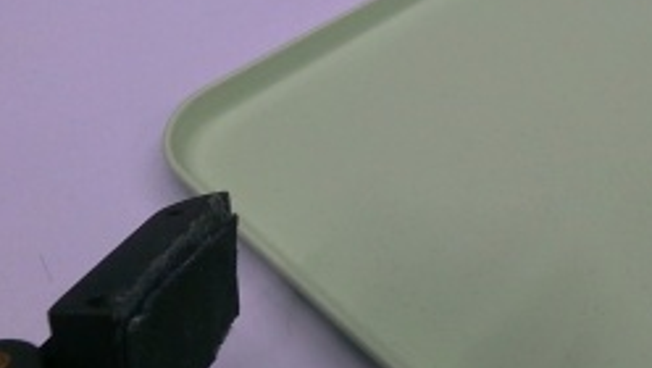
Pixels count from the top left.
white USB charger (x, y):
can't see any white USB charger
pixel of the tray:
(582, 138)
